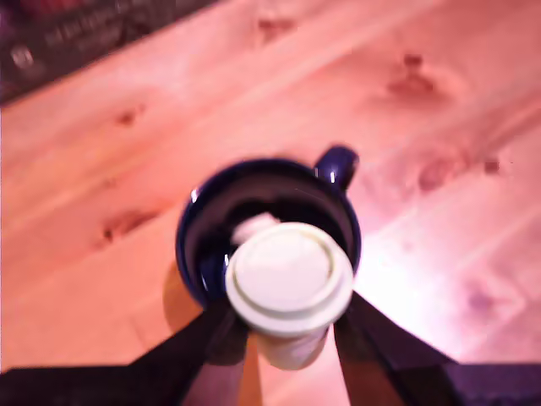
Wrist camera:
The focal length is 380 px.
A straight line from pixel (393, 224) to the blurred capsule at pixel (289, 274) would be 19 cm long.
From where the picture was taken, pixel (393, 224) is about 26 cm away.
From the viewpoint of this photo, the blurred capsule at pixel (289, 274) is 10 cm away.
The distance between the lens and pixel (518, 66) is 31 cm.
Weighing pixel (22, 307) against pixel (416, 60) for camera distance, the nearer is pixel (22, 307).
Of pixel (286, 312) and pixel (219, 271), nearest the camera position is pixel (286, 312).
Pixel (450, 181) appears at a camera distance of 27 cm.
